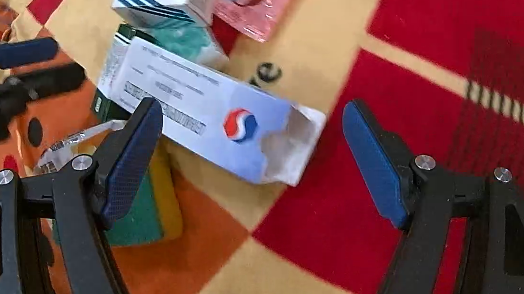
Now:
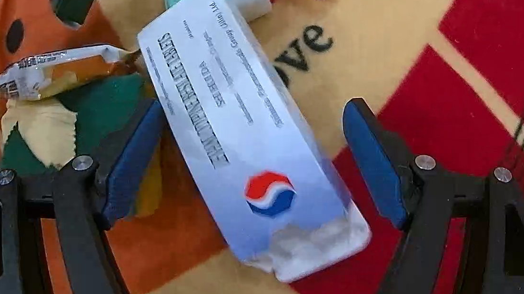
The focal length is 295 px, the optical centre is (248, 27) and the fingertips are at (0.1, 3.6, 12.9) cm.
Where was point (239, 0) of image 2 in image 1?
[200, 61]
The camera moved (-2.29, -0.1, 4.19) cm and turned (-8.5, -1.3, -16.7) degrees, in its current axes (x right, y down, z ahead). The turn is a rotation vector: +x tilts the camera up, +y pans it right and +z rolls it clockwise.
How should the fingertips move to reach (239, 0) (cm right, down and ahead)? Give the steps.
Same point in image 1: (200, 61)
Lens distortion: small
Without the rotation = (200, 61) rotated by (8.5, 1.3, 16.7) degrees = (206, 4)
Disparity in x = 206 - 239 = -33 px
Pixels from centre = 206 - 248 = -42 px
Depth = (focal length · move right - pixels from centre · move ahead) / disparity = (295 · (-2.29) - (-42) · 4.19) / (-33) = (-675.55 - (-175.98)) / (-33) = -499.57 / (-33) = 15.1 cm
Right of the camera = (x - centre x) · depth / focal length = (239 - 248) · 15.1 / 295 = -0.5 cm
Down from the camera = (y - centre y) · depth / focal length = (0 - 27) · 15.1 / 295 = -1.4 cm
From the fingertips = (right, down, depth) - fingertips = (-0.5, -1.4, 15.1) - (0.1, 3.6, 12.9) = (-0.6, -5.0, 2.2) cm
Between the fingers? no
